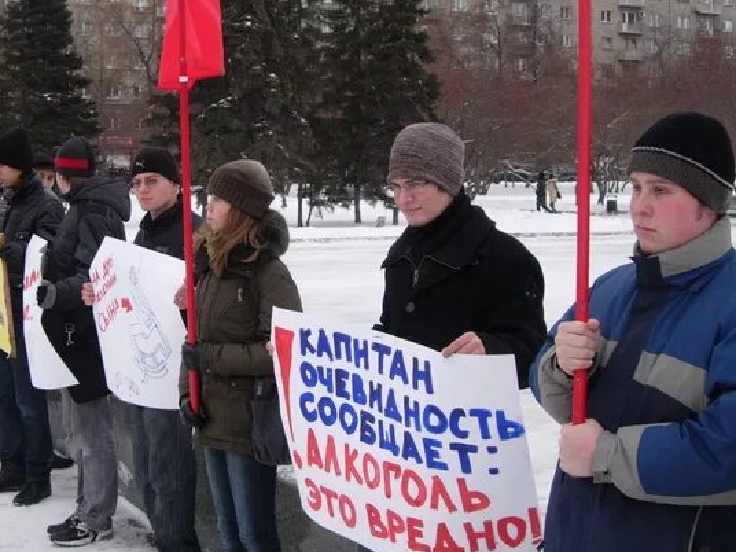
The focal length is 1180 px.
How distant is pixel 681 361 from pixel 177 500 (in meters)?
3.11

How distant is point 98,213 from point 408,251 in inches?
112

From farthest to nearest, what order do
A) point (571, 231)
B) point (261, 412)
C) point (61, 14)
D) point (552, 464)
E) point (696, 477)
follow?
1. point (61, 14)
2. point (571, 231)
3. point (552, 464)
4. point (261, 412)
5. point (696, 477)

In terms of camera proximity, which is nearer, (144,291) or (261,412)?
(261,412)

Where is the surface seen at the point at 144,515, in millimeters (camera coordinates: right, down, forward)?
(-1207, 1296, 6377)

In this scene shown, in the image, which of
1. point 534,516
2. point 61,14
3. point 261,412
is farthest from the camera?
point 61,14

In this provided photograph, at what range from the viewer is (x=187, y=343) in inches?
174

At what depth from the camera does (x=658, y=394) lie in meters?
2.55

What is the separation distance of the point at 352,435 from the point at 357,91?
36.8m

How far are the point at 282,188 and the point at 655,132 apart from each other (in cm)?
3358

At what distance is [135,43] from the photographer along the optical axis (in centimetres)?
6314

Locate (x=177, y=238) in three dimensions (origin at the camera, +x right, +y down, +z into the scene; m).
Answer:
(-0.86, -0.17, 5.32)

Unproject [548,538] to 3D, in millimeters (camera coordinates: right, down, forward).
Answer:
(419, 611, 2737)

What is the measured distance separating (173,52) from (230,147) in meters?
30.2

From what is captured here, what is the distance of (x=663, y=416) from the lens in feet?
8.32

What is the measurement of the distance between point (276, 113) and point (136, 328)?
3046cm

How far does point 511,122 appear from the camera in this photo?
46.9 m

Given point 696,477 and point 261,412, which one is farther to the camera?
point 261,412

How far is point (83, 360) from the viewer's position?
19.1 ft

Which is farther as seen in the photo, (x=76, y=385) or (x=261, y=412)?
(x=76, y=385)

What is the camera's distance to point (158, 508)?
16.9 feet

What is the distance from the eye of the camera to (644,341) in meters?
2.61

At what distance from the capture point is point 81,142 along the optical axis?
6209 millimetres
